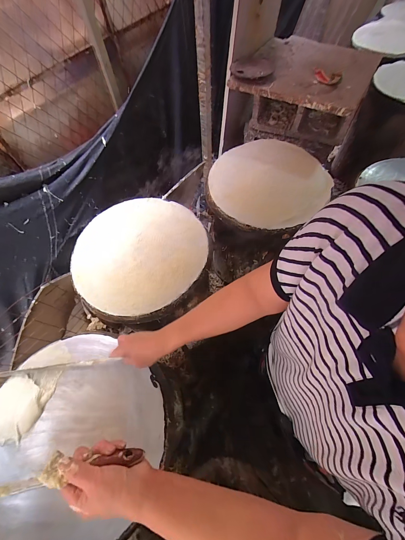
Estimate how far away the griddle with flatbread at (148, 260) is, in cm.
65.9
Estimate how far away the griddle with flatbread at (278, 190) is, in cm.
74.5
